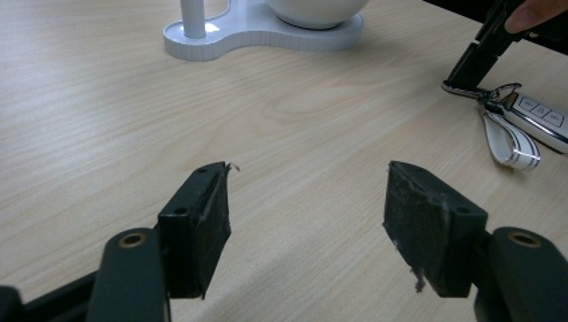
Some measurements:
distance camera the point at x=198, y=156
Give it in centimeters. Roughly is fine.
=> 18 cm.
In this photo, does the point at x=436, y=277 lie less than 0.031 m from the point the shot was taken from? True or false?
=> False.
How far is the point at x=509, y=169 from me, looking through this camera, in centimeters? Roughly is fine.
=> 21 cm.
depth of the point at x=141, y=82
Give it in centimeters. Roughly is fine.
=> 23 cm.
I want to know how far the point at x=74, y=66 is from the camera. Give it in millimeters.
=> 236 mm.
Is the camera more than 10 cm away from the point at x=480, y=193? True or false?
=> True.
